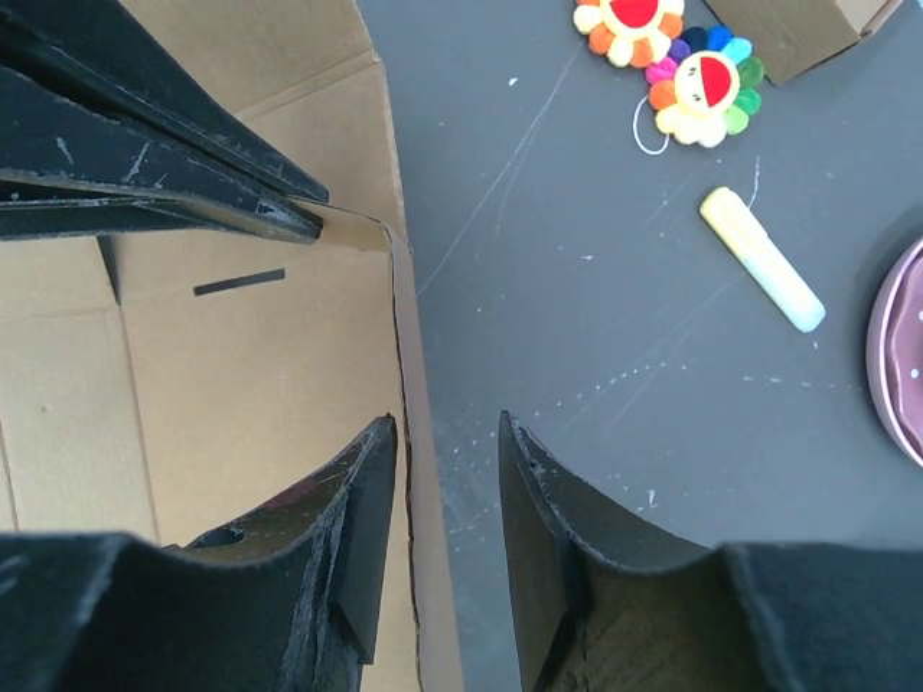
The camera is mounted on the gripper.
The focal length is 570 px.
Prompt: Where in 3D space is the small colourful toy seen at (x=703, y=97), relative to the camera? Use the camera axes x forward, y left, z up and give the answer in millimeters.
Response: (343, -148, 155)

